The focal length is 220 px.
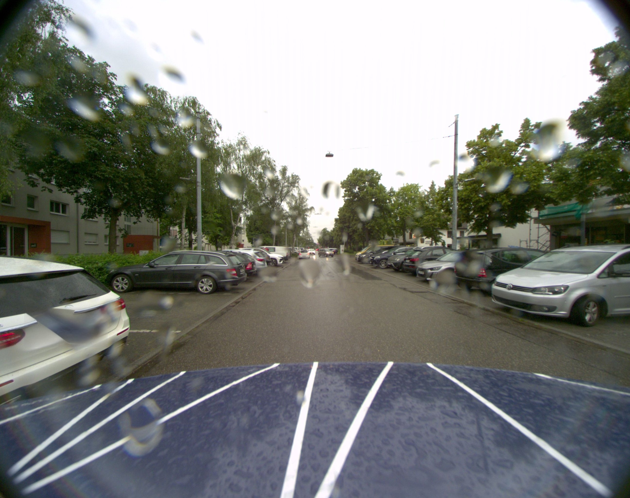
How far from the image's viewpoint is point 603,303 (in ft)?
14.5

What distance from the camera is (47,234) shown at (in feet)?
51.1

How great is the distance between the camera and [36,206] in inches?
728

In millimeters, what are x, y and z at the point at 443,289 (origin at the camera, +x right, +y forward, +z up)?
(5329, 9250, -1595)

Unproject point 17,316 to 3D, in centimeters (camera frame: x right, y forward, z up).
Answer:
(-273, 202, -59)

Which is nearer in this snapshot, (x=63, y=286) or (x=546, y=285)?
(x=63, y=286)

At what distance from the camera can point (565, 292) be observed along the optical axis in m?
4.46

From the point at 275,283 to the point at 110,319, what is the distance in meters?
8.20

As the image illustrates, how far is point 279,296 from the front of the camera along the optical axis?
7.97 metres

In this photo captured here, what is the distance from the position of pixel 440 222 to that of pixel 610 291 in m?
24.9

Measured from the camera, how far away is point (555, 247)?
18.9 metres

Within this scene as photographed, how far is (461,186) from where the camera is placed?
16.7 meters

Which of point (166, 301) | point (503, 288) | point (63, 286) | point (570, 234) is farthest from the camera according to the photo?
point (570, 234)

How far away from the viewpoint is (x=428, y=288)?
961 centimetres

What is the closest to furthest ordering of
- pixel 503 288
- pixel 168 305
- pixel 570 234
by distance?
pixel 503 288 < pixel 168 305 < pixel 570 234

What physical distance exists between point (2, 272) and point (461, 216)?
21938 mm

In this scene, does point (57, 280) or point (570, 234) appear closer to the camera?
point (57, 280)

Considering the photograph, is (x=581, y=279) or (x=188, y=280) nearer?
(x=581, y=279)

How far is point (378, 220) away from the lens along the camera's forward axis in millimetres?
30148

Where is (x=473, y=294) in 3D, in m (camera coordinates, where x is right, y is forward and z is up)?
(5.81, 8.16, -1.58)

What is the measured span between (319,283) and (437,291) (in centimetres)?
502

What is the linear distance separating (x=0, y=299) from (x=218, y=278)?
550 centimetres

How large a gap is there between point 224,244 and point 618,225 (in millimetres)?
61206
